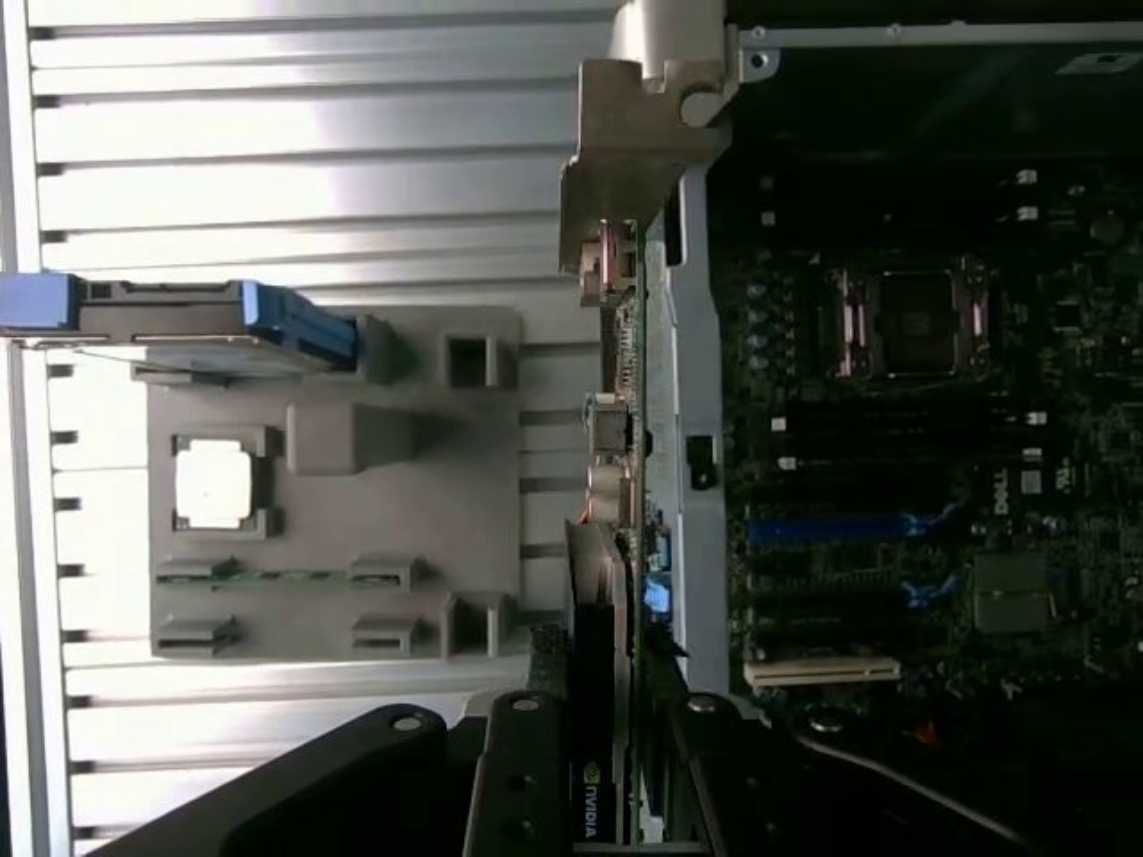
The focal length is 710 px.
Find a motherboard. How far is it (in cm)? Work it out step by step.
Location: (931, 322)
Edges: (926, 165), (926, 698)
Apparent size = 698 - 165 = 533 px
Real size: about 30.8 cm
Distance = focal length * real size / apparent size = 710 * 30.8 / 533 = 41.0 cm
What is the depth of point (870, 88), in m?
0.298
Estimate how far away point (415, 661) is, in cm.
42.1
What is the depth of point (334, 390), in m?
0.413
